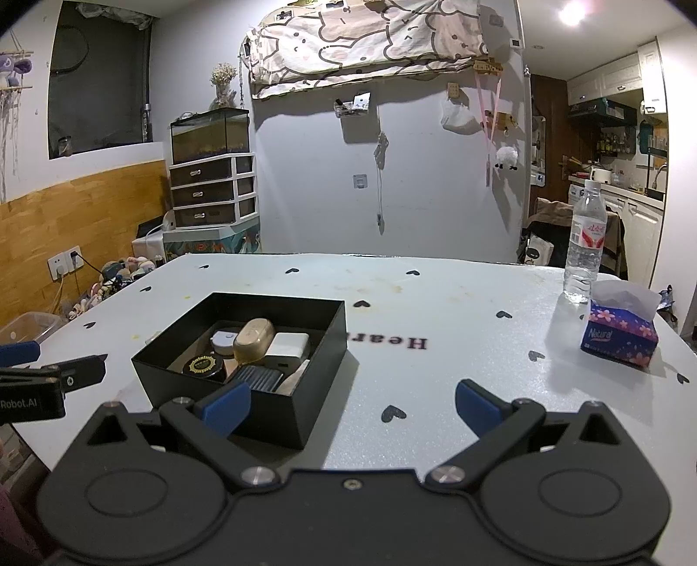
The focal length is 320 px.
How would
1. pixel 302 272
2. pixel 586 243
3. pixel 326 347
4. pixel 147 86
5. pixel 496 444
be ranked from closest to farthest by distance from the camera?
pixel 496 444, pixel 326 347, pixel 586 243, pixel 302 272, pixel 147 86

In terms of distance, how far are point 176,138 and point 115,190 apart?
363mm

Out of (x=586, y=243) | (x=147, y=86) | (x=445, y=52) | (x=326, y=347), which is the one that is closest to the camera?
(x=326, y=347)

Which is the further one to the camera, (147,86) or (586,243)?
(147,86)

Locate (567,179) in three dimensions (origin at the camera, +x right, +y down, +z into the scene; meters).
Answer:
(2.123, -1.227, 2.575)

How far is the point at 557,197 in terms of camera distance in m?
2.713

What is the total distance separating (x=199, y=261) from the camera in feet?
2.631

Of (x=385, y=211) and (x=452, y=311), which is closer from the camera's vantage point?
(x=452, y=311)

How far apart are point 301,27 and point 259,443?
56.85 inches

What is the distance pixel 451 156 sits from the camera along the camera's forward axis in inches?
43.87

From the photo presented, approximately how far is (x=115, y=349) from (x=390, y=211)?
1.093 metres

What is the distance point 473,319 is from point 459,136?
35.89 inches

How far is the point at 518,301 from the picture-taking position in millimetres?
521

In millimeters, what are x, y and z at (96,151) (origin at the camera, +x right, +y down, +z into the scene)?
(-1108, -643, 933)

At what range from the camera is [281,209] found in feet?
4.472

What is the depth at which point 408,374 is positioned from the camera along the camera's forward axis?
36.8 cm

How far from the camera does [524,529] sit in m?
0.038

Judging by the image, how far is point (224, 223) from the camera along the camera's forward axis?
1199 millimetres

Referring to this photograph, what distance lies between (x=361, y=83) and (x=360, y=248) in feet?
2.254

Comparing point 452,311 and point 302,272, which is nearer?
point 452,311

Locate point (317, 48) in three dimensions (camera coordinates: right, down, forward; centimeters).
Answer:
(-15.1, -100.4, 98.7)

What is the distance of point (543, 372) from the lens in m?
0.345

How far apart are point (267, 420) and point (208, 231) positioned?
1.075 meters
